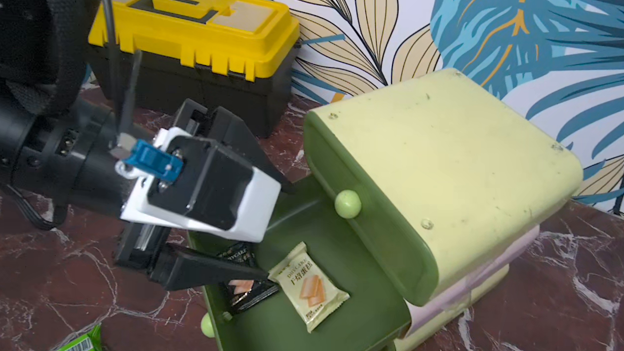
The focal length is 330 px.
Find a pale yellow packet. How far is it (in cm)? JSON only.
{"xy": [317, 297], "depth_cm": 34.9}
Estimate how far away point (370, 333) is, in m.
0.341
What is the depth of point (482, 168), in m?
0.288
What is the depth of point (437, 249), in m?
0.234
